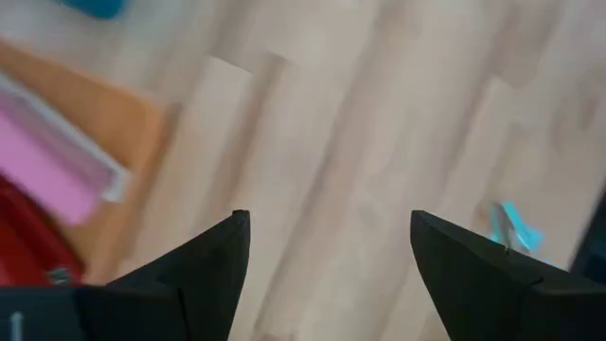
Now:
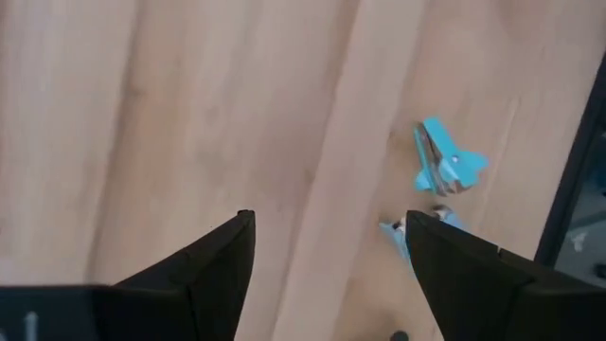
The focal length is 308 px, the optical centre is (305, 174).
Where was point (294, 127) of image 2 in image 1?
[421, 198]
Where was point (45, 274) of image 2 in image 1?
[249, 278]
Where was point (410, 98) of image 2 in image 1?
[491, 187]
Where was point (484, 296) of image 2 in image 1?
on the gripper
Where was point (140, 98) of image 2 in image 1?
[333, 169]
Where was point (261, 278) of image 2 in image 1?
[384, 295]
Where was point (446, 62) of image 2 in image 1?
[516, 166]
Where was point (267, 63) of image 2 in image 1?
[412, 156]
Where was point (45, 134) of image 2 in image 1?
[270, 186]
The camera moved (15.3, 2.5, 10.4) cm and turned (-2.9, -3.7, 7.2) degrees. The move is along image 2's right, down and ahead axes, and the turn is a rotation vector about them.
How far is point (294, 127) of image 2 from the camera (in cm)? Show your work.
In image 1: (421, 198)
Lens distortion: small
With the camera's turn undone = (421, 198) rotated by (2.9, 3.7, -7.2) degrees = (445, 166)
Parallax in x = 445 - 294 = 151 px
Pixels from centre = 445 - 305 = 140 px
Depth = (focal length * move right - pixels from centre * move ahead) / parallax = (308 * 15.3 - 140 * 10.4) / 151 = (4712.4 - 1456) / 151 = 3256.4 / 151 = 21.6 cm
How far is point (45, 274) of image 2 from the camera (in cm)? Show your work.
In image 1: (249, 278)
Lens distortion: small
With the camera's turn undone = (249, 278) rotated by (2.9, 3.7, -7.2) degrees = (282, 265)
Parallax in x = 282 - 45 = 237 px
Pixels from centre = 282 - 305 = -23 px
Depth = (focal length * move right - pixels from centre * move ahead) / parallax = (308 * 15.3 - (-23) * 10.4) / 237 = (4712.4 - (-239.2)) / 237 = 4951.6 / 237 = 20.9 cm
